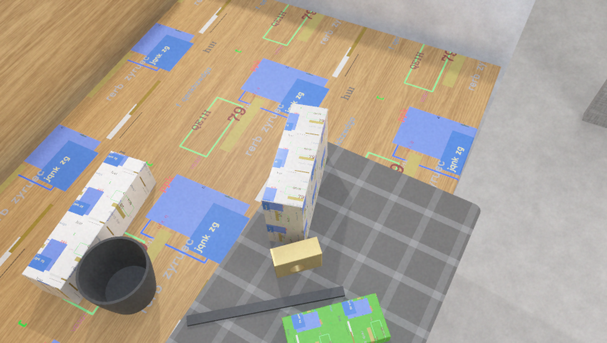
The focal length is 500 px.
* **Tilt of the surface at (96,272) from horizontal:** 81°
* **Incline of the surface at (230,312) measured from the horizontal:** 1°
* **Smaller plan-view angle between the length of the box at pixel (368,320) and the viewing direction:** 78°
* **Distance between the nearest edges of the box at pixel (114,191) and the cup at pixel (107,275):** 1.2 cm
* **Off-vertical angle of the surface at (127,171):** 90°
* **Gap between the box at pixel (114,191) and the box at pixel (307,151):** 19.7 cm
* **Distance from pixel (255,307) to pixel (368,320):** 14.7 cm
